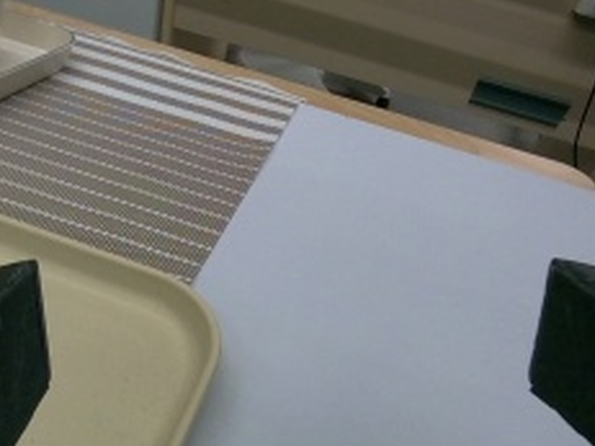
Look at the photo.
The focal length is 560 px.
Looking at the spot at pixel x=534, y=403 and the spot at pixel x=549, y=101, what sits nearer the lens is the spot at pixel x=534, y=403.
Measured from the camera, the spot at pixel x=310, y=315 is twenty-two centimetres away.
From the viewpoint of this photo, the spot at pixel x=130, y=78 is thirty-six centimetres away.
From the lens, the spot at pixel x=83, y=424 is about fifteen centimetres away.
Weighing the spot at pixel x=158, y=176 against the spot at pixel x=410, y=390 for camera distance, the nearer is the spot at pixel x=410, y=390.
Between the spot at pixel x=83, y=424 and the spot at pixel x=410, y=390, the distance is eleven centimetres.
